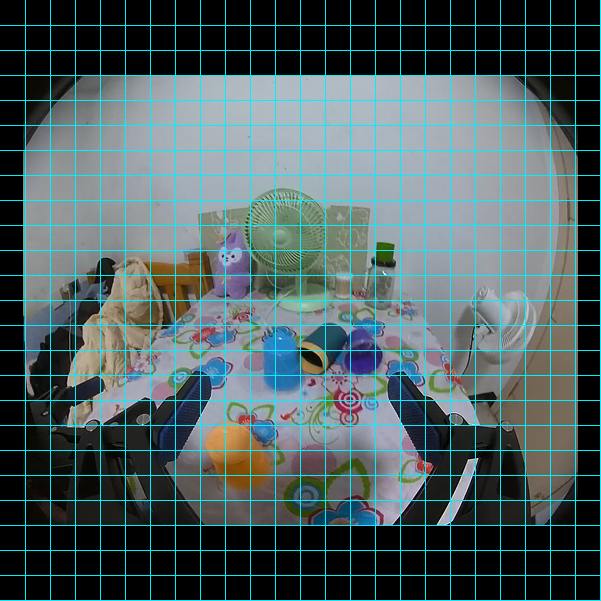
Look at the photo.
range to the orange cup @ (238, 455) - 17 cm
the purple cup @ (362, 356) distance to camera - 39 cm
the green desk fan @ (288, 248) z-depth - 48 cm
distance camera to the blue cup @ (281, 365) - 32 cm
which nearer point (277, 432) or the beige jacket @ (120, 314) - point (277, 432)
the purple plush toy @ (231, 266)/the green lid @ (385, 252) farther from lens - the purple plush toy
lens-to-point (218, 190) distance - 62 cm
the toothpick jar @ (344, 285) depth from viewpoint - 65 cm
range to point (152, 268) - 75 cm
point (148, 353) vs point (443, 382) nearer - point (443, 382)
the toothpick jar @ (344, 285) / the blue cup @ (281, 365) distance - 40 cm
